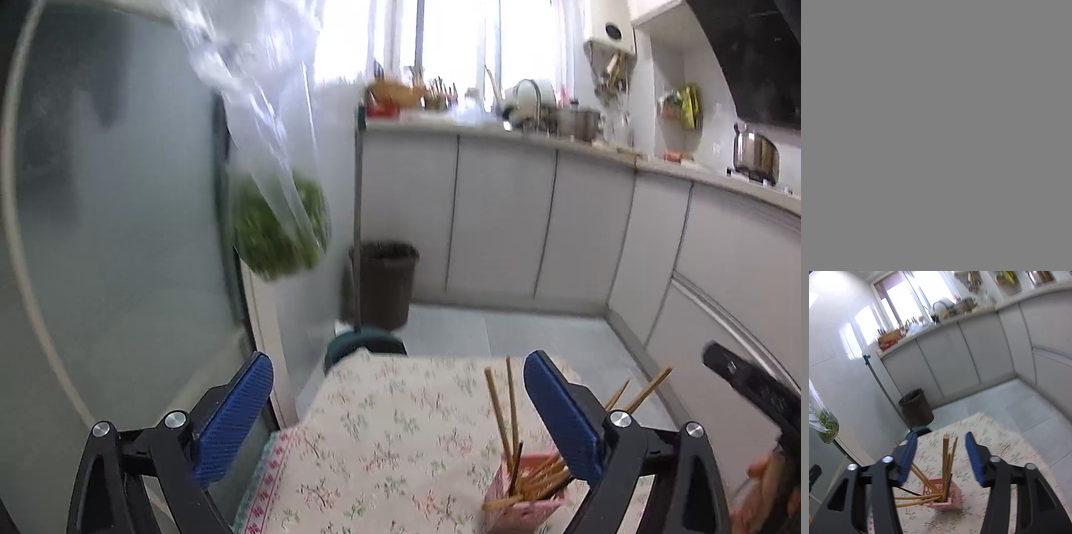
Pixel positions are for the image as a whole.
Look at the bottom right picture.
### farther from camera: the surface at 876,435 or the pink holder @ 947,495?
The surface at 876,435.

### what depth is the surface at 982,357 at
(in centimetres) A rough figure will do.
Around 108 centimetres.

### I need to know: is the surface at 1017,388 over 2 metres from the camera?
No.

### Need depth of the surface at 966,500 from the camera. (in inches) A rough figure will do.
Around 10 inches.

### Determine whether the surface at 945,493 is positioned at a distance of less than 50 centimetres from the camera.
Yes.

